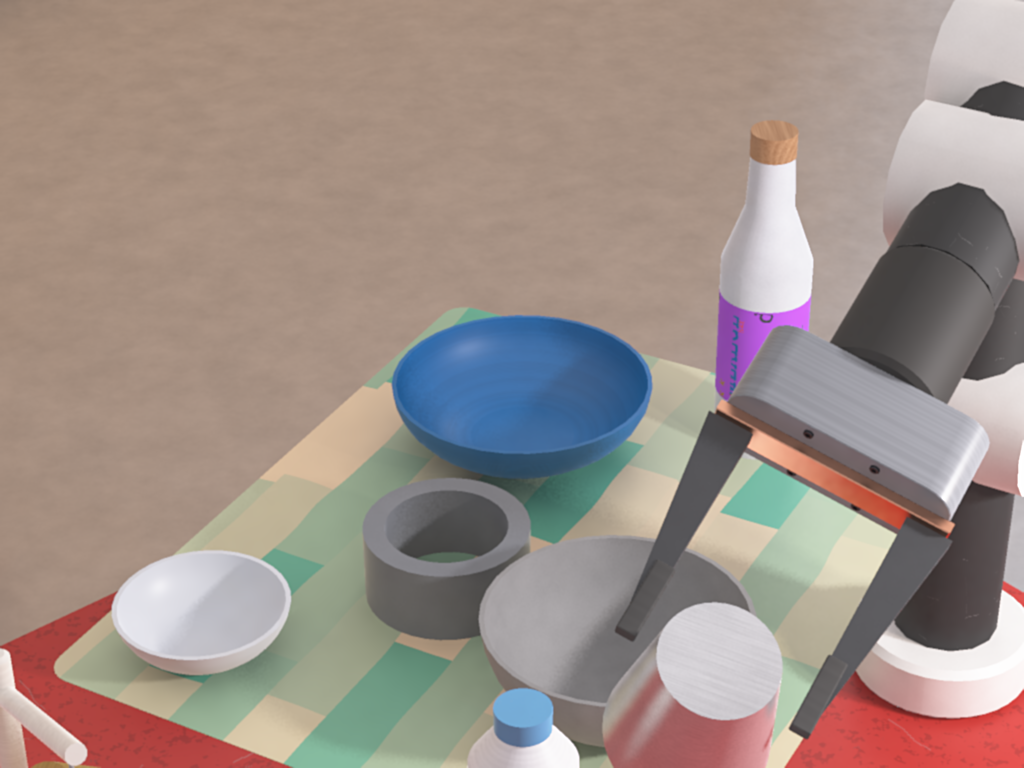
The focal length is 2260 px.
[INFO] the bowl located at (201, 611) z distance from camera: 4.5 feet
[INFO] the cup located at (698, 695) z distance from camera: 3.1 feet
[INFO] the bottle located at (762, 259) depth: 4.8 feet
